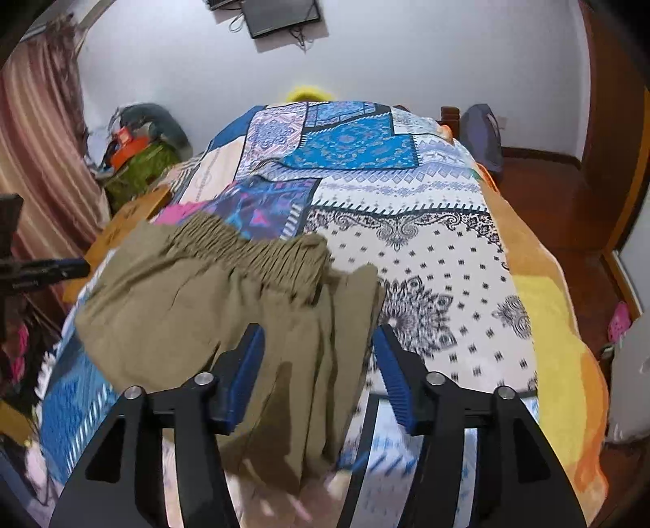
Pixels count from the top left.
Looking at this photo, what's the depth of the pants at x=211, y=309 (meters)? Just the number. 0.180
